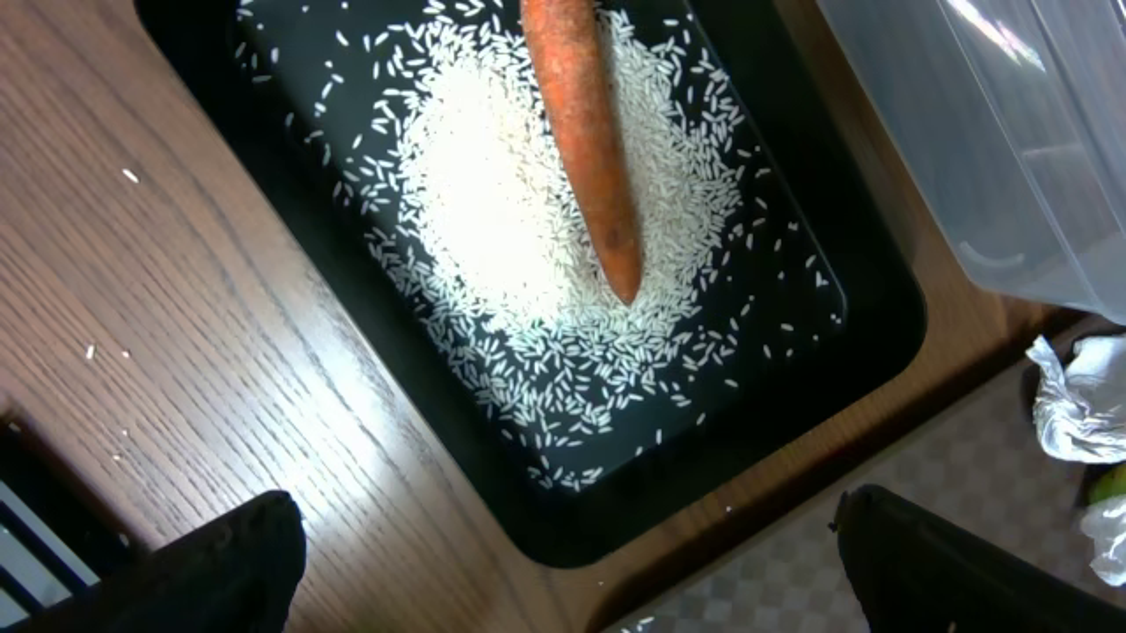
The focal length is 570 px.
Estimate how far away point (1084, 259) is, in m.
0.19
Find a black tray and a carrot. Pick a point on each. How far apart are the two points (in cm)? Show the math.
Black tray: at (565, 526), depth ~ 25.1 cm
Carrot: at (560, 29), depth ~ 20.4 cm
Gap across the image ~ 19.5 cm
Depth gap = 25.1 - 20.4 = 4.7 cm
Distance = sqrt(gap across the image**2 + depth gap**2) = sqrt(19.5**2 + 4.7**2) = 20.1 cm
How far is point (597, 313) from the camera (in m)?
0.25
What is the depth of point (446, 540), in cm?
26.6
